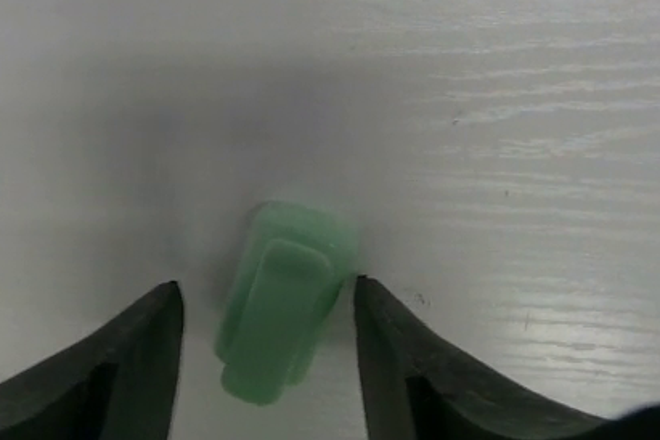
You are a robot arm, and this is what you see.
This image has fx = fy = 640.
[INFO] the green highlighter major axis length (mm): 48
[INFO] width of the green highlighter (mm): 23
